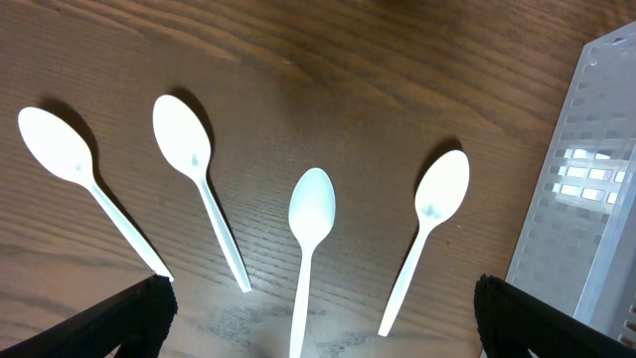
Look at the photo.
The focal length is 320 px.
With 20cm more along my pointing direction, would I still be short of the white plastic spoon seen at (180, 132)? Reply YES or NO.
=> NO
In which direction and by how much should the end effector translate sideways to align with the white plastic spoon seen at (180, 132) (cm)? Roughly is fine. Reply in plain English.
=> Probably 11cm to the left.
